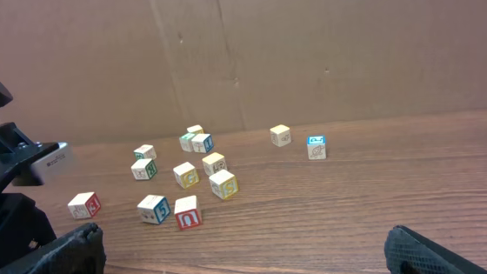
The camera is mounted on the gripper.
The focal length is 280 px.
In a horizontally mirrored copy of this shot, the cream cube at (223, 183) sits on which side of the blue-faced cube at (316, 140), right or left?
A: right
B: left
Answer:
A
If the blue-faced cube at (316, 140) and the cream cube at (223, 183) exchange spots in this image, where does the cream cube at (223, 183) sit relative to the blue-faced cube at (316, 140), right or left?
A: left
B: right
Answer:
B
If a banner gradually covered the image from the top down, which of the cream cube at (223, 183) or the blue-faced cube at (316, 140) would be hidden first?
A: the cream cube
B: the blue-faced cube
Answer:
B
